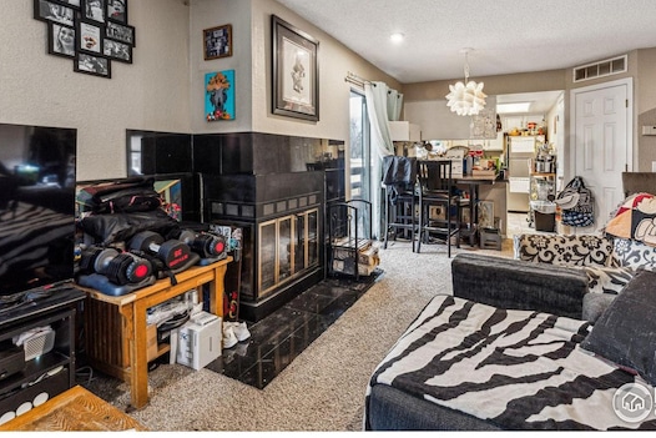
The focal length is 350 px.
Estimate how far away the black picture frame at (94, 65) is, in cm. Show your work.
Edge pixels: (73, 62), (111, 69)
Actual size ≈ 22.8 cm
Size in pixels = sqrt((111 - 73)^2 + (69 - 62)^2) = 39 px
Distance = focal length * actual size / size in pixels = 350 * 22.8 / 39 = 204.6 cm
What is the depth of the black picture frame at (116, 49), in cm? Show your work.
Edge pixels: (103, 47), (133, 54)
Actual size ≈ 19.0 cm
Size in pixels = sqrt((133 - 103)^2 + (54 - 47)^2) = 31 px
Distance = focal length * actual size / size in pixels = 350 * 19.0 / 31 = 214.5 cm
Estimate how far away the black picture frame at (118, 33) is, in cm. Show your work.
Edge pixels: (105, 27), (135, 37)
Actual size ≈ 20.1 cm
Size in pixels = sqrt((135 - 105)^2 + (37 - 27)^2) = 32 px
Distance = focal length * actual size / size in pixels = 350 * 20.1 / 32 = 219.8 cm
